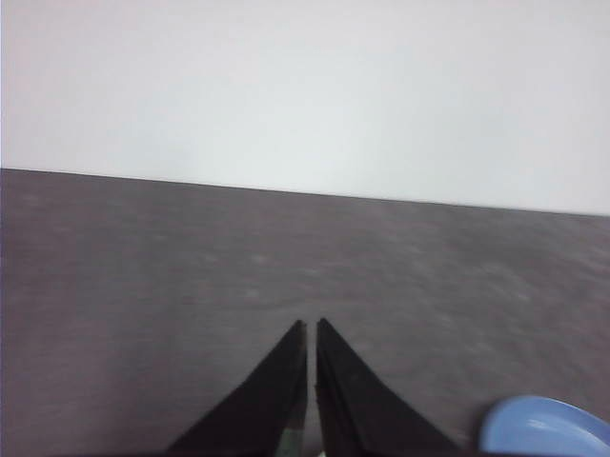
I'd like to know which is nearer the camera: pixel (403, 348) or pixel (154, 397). Pixel (154, 397)
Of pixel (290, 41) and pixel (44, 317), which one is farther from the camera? Pixel (290, 41)
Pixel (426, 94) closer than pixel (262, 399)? Nope
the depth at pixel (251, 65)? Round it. Around 0.65 metres
